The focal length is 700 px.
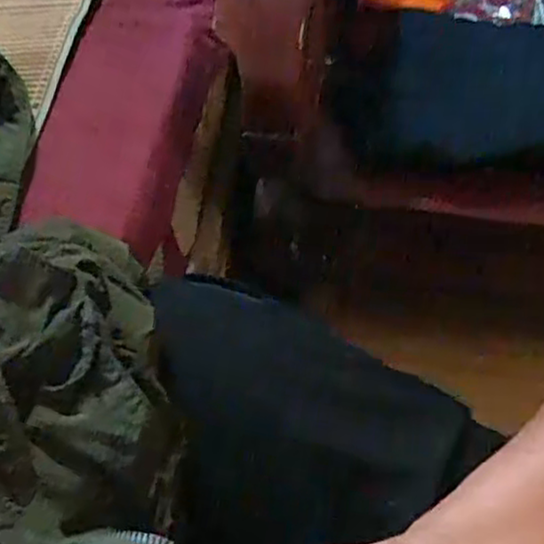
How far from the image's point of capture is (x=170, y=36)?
0.66 meters

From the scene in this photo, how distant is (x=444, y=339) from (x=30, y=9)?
1.862 ft

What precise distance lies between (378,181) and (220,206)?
0.517ft

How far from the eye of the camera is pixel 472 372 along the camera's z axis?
866 millimetres

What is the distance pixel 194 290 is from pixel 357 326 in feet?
1.27

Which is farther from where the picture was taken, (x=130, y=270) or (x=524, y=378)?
(x=524, y=378)

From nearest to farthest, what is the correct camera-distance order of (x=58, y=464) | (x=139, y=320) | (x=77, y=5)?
(x=58, y=464) < (x=139, y=320) < (x=77, y=5)

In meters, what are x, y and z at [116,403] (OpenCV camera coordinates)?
(-0.083, 0.070, 0.377)

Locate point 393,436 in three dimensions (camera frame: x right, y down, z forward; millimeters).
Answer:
(75, 103, 463)

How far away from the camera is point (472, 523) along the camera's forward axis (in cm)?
36.1

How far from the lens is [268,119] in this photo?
2.223 feet

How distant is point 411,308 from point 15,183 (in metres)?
0.46

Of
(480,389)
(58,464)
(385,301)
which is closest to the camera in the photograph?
(58,464)

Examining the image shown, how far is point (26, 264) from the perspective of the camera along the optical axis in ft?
1.25

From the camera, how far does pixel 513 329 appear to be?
0.80 meters

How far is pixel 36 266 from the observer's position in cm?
38.2

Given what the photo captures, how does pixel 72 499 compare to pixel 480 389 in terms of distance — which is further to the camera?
pixel 480 389

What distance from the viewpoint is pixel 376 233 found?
703 mm

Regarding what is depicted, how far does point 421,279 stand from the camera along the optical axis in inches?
29.88

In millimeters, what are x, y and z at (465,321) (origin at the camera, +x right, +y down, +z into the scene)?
(211, 53, 806)

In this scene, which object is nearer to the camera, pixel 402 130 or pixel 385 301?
pixel 402 130

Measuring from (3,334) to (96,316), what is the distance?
2.01 inches

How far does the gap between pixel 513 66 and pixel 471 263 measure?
0.661ft
